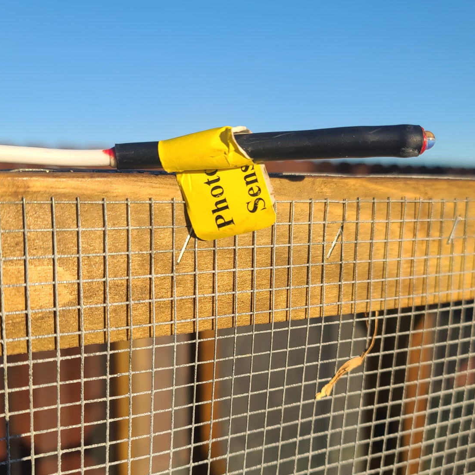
(1) How long is the yellow tape wrapped around cable at (x=220, y=183)?
Solution: 1.3 inches
(2) width of the black cable at (x=302, y=144)?
Solution: 0.3 inches
(3) How wide must the gripper open to fit around the yellow tape wrapped around cable at (x=220, y=183)?
Solution: 0.9 inches
(4) Find the bigger object: the splinter of wood or the black cable at (x=302, y=144).
Solution: The black cable
(5) How long would a straight line from the black cable at (x=302, y=144) to the yellow tape wrapped around cable at (x=220, y=183) be?
Solution: 1.2 inches
(6) Which is closer to where the photo was taken from, the yellow tape wrapped around cable at (x=220, y=183) or the splinter of wood?
Solution: The yellow tape wrapped around cable
